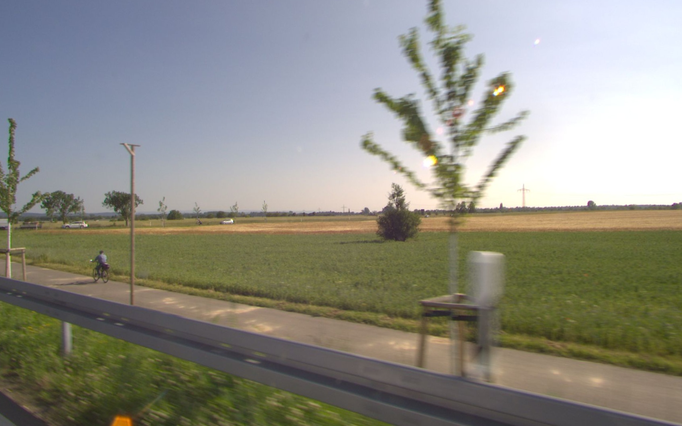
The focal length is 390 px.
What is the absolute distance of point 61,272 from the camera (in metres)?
25.0

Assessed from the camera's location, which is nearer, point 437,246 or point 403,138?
point 403,138

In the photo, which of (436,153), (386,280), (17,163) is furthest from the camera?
(386,280)

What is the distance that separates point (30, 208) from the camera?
42.2 ft

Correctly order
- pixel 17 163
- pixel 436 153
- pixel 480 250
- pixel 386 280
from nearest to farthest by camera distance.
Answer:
1. pixel 436 153
2. pixel 17 163
3. pixel 386 280
4. pixel 480 250

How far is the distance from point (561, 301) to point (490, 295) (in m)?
2.40

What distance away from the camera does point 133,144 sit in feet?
29.9

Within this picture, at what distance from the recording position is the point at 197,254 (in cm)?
3263

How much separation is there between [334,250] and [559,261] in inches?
677

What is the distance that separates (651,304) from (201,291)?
17.5 m

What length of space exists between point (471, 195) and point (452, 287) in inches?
494

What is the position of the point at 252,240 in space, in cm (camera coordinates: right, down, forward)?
(-1019, 306, 4535)

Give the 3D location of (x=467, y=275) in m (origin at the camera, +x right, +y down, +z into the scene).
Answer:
(6.21, 2.93, 19.21)

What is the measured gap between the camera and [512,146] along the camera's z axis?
474cm

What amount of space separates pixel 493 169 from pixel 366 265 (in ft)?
63.5

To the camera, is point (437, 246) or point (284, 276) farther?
point (437, 246)

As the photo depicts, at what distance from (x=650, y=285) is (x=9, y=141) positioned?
24.3 m

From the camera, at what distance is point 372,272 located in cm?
2073

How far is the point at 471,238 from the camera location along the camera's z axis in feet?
148

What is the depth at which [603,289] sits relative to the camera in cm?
1517

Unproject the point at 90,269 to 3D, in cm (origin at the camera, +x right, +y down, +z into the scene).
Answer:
(-1631, 353, 2565)

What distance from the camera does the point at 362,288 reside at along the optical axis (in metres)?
16.3
